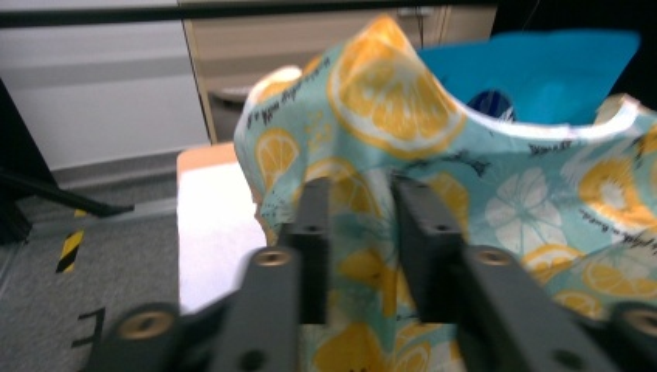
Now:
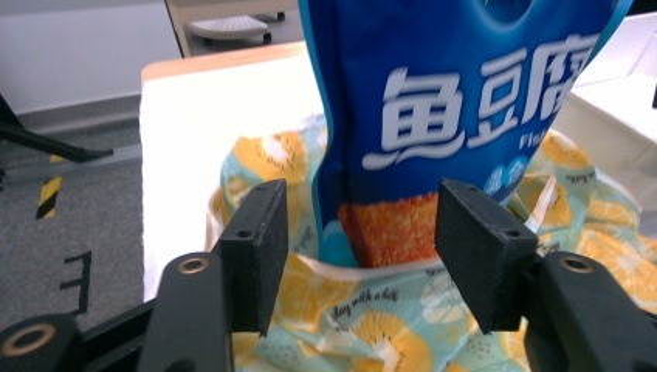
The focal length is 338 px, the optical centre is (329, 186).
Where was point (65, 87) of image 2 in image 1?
[96, 146]
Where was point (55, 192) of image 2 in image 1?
[76, 247]
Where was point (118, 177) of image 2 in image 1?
[137, 233]
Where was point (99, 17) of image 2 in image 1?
[135, 87]
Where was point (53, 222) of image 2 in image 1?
[71, 277]
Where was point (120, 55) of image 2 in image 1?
[148, 118]
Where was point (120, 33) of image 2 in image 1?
[151, 100]
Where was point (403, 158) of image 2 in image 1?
moved
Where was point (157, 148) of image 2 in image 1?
[192, 240]
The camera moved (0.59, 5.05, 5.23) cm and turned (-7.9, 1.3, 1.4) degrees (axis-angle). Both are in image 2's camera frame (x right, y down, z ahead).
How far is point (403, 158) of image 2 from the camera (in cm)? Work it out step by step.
Same point in image 1: it moved, so can't triangulate
Depth ≈ 14.2 cm
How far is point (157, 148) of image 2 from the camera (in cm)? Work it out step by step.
Same point in image 1: (192, 240)
Lens distortion: small
Corrected for the turn = (192, 240) rotated by (7.9, -1.3, -1.4) degrees = (186, 197)
Disparity in y = 197 - 148 = 49 px
Pixels from centre = 197 - 186 = 11 px
Depth = (focal length * move down - pixels from centre * move ahead) / disparity = (338 * 5.05 - 11 * 5.23) / 49 = (1706.9 - 57.53) / 49 = 1649.37 / 49 = 33.7 cm
